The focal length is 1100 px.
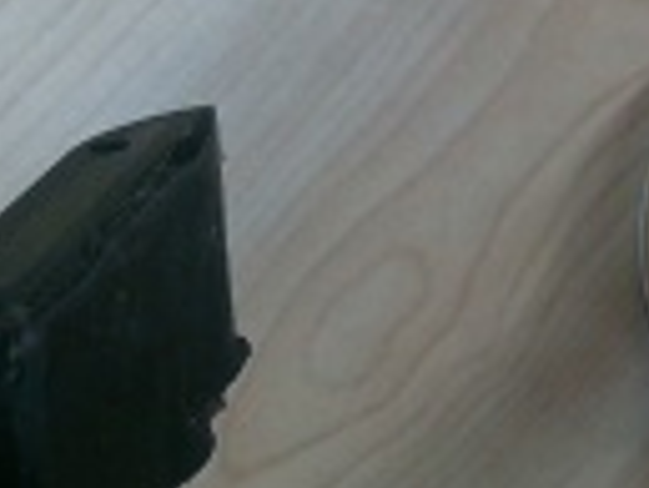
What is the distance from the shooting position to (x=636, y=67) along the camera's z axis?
0.161m

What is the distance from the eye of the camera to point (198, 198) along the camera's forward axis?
9.6cm

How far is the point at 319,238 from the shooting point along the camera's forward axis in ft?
0.573

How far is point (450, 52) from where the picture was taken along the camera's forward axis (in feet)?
0.554

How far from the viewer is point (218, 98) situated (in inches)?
7.04

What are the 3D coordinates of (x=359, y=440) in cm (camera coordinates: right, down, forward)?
(0.6, 3.0, 17.3)

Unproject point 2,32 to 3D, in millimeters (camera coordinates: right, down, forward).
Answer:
(-51, -35, 188)

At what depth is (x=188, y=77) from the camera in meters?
0.180

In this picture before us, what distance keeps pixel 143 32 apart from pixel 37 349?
0.384 ft

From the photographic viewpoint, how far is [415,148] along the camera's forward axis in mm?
171

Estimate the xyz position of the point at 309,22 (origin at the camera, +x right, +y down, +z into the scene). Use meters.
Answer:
(-0.002, -0.035, 0.175)

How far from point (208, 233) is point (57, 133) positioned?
9.5cm

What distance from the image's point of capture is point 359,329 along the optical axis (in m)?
0.173

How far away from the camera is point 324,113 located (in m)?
0.174

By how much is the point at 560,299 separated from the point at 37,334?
0.107m

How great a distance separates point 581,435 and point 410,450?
2.6 cm
